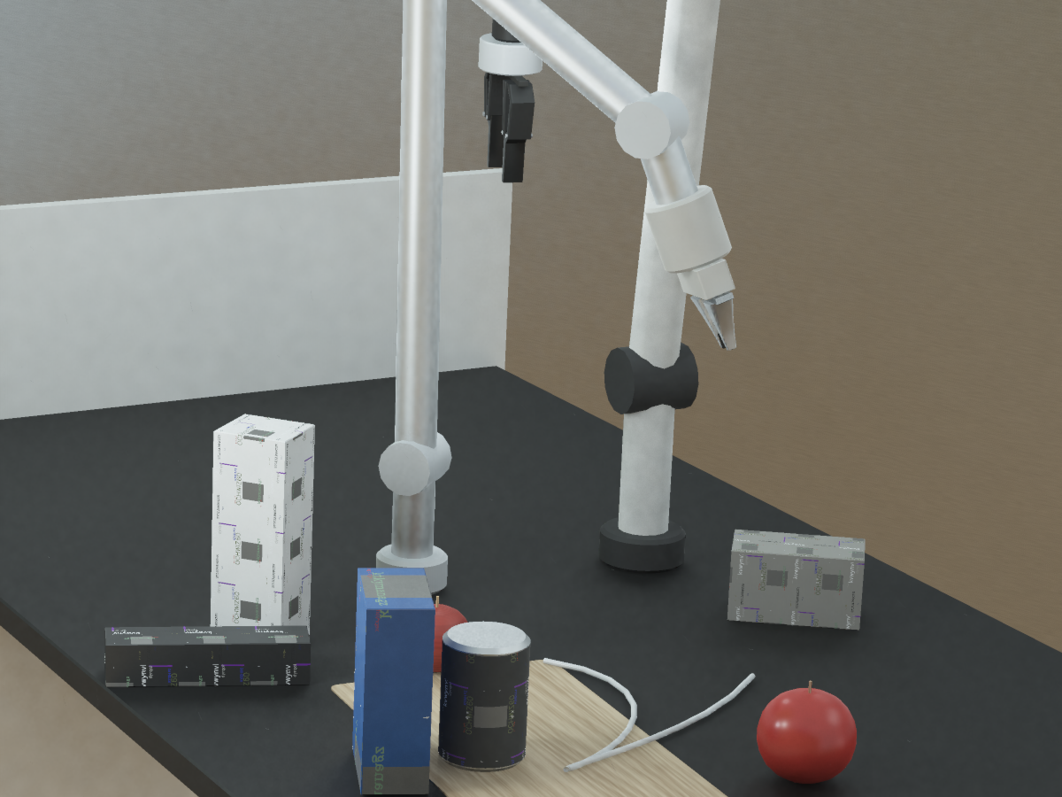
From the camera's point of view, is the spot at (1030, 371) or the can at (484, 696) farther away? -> The spot at (1030, 371).
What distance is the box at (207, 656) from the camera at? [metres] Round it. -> ~2.9m.
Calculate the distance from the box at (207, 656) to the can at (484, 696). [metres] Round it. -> ~0.3m.
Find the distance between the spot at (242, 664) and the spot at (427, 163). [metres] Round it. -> ~0.5m.
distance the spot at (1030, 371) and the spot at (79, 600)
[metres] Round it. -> ~2.5m.
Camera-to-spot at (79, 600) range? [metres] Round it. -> ~3.1m.
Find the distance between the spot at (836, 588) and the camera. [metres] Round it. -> ~3.1m.
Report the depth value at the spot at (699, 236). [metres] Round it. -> ~3.0m.
